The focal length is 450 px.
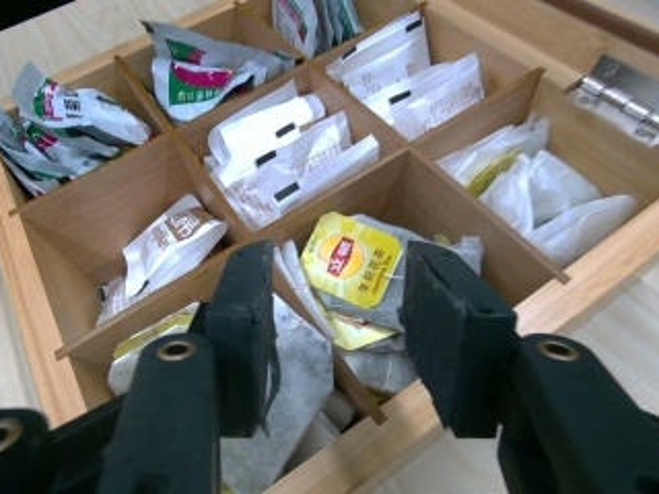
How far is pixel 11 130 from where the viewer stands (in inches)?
7.58

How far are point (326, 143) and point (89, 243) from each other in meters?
0.12

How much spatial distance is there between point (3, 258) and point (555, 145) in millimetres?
225

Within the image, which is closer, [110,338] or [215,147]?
[110,338]

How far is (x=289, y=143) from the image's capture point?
196 millimetres

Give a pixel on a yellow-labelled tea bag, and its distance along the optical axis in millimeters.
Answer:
(353, 264), 159 millimeters

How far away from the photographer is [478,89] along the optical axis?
0.691 feet

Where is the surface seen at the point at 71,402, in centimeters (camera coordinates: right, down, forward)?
(-7.5, 4.5, 12.4)

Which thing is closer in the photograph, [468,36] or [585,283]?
[585,283]

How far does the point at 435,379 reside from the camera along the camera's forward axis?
8.3cm

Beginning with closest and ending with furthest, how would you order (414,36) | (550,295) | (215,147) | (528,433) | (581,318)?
(528,433), (550,295), (581,318), (215,147), (414,36)

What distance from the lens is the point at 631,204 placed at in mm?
169

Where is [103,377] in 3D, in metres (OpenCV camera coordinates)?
(-0.076, 0.044, 0.144)

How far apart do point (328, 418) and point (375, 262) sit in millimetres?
55

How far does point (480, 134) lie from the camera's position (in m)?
0.19

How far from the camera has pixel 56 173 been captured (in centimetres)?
17.5

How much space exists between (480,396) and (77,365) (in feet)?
0.39

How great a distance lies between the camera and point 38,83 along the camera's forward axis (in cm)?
19.4
